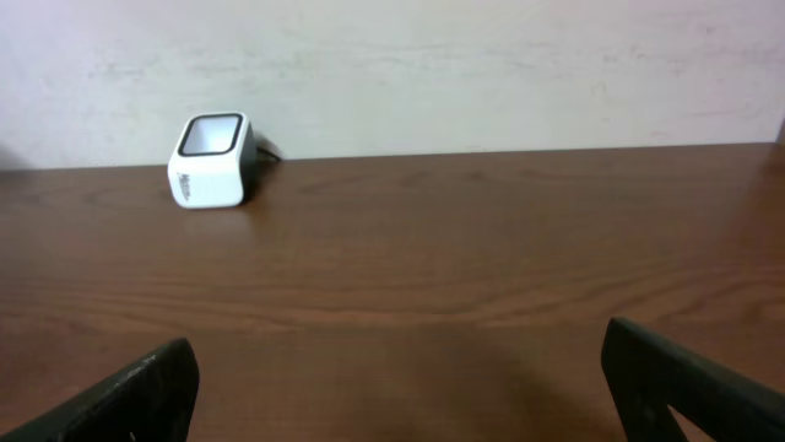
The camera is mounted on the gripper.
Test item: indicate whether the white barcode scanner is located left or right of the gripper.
Left
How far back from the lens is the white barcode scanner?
Roughly 47.0cm
